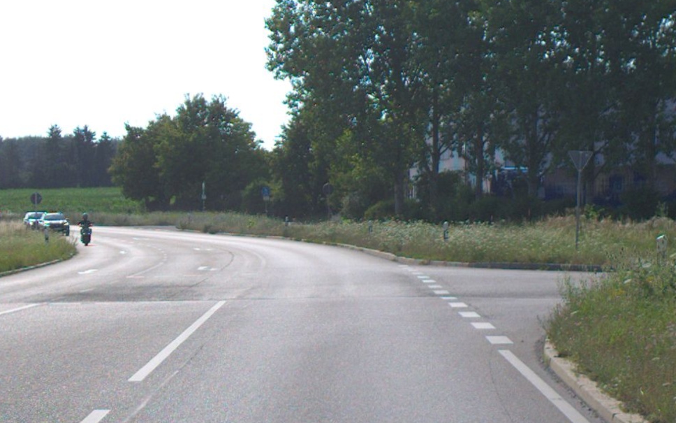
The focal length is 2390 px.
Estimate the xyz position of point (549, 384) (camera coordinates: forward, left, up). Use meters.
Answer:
(21.08, -1.86, -1.51)

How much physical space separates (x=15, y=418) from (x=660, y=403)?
464 cm

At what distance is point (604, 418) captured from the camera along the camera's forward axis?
17.8 meters

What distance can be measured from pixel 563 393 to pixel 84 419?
184 inches

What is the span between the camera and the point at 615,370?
64.7 feet

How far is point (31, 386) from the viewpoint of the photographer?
20.4m

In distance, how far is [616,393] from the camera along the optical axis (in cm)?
1865

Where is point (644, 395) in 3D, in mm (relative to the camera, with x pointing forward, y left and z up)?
(17760, -2262, -1349)

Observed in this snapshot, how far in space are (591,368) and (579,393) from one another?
1598 mm

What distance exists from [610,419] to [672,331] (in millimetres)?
4664

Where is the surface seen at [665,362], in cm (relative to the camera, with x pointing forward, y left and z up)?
(2008, -273, -125)

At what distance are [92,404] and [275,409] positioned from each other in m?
1.47

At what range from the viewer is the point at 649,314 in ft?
82.0

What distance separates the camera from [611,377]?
2027 cm

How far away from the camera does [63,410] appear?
1804 centimetres

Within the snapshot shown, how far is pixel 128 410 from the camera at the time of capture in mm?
18145

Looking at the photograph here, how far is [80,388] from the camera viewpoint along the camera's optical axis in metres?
20.2
